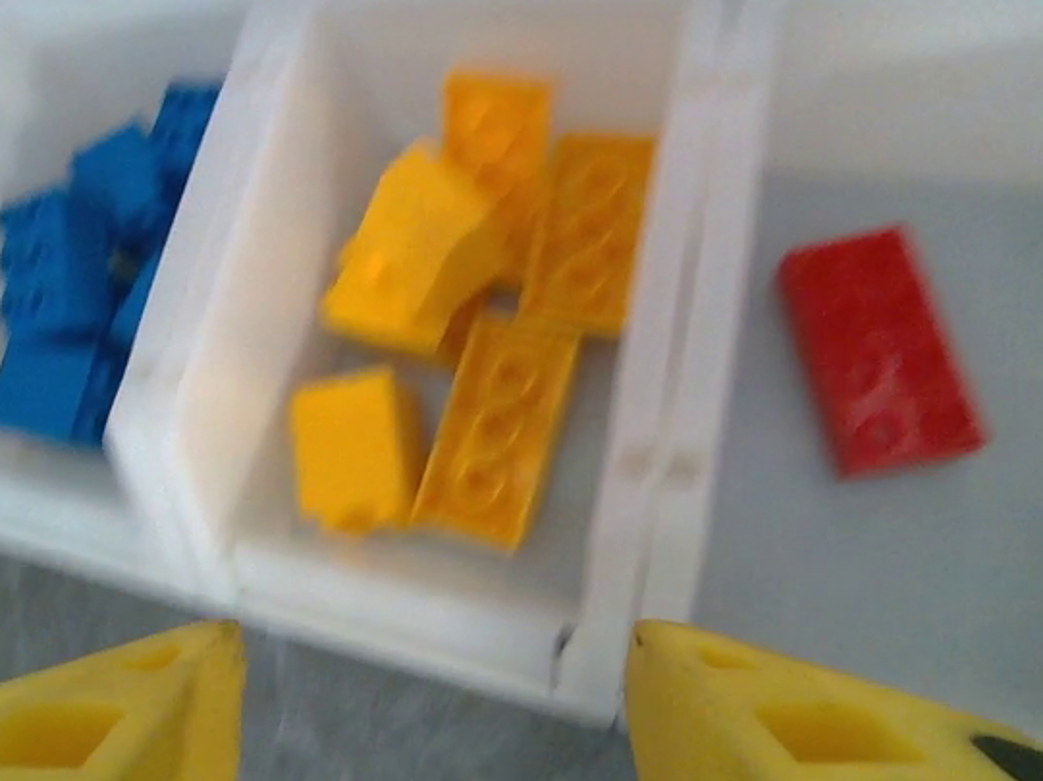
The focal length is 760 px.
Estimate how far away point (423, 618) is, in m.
0.188
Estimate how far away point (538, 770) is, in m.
0.210
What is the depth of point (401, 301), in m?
0.217
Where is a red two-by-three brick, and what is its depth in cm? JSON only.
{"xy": [895, 403], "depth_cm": 19.4}
